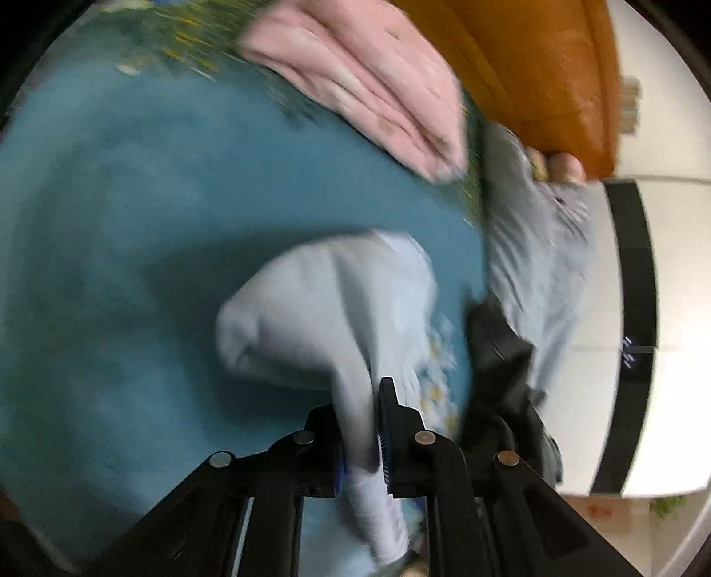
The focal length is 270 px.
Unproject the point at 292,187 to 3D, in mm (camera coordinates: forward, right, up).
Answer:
(164, -43, 82)

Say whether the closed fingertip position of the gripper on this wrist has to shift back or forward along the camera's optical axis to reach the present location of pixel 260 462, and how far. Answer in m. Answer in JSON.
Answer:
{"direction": "back", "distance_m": 0.065}

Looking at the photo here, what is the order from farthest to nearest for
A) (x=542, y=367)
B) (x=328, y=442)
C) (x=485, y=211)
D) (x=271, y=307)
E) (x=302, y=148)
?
1. (x=542, y=367)
2. (x=485, y=211)
3. (x=302, y=148)
4. (x=271, y=307)
5. (x=328, y=442)

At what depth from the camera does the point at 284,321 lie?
3.94 inches

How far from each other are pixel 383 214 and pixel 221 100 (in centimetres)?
16.7

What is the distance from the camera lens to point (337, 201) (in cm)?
19.5

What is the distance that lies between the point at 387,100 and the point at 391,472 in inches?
10.78

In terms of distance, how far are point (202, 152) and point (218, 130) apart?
0.062 ft

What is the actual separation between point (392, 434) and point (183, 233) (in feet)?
0.435

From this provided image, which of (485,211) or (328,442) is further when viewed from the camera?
(485,211)

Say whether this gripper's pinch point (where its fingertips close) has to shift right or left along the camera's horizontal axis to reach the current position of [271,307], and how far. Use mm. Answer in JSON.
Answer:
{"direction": "left", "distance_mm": 33}

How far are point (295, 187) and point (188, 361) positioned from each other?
0.126 metres

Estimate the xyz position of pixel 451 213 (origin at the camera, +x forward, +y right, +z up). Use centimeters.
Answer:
(36.3, 13.5, 14.2)

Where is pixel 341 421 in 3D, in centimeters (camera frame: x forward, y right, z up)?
(9.3, -0.6, -3.9)

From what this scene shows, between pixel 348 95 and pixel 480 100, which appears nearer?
pixel 348 95

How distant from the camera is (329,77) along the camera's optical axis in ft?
0.515

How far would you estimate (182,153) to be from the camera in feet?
0.349

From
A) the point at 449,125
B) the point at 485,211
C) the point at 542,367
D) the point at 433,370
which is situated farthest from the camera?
the point at 542,367

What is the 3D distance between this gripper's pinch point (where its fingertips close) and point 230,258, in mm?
96

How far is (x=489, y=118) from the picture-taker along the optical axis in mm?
601

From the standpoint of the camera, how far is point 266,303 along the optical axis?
10.1 centimetres

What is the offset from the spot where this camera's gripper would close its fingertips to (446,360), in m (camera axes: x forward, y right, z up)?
(0.235, 0.123, -0.033)

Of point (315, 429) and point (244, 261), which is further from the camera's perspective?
point (244, 261)

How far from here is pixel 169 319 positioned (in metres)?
0.114

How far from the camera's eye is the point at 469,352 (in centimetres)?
43.5

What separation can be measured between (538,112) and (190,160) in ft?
3.257

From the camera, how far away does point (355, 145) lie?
20.4 centimetres
